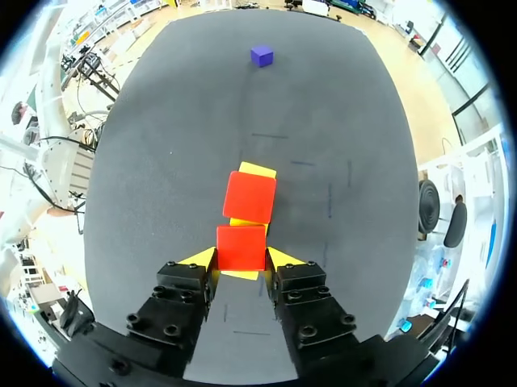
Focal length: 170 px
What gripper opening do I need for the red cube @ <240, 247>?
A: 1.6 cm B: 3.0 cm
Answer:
B: 3.0 cm
